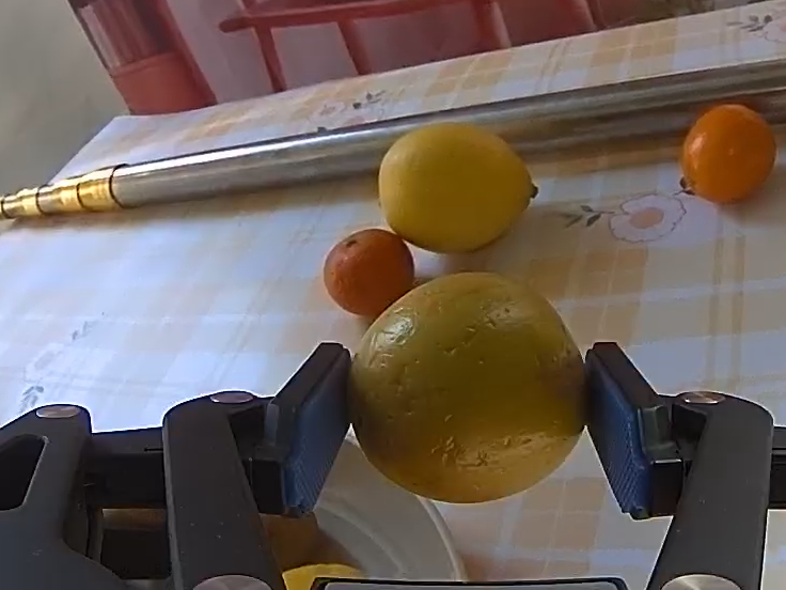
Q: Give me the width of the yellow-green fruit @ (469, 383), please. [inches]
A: about 1.5 in
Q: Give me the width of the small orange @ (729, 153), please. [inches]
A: about 1.4 in
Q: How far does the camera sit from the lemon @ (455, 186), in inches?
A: about 12.7 in
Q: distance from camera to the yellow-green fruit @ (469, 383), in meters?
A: about 0.120 m
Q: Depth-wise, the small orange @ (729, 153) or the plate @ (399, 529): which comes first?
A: the plate
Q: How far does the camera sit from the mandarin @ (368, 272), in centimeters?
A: about 32.0 cm
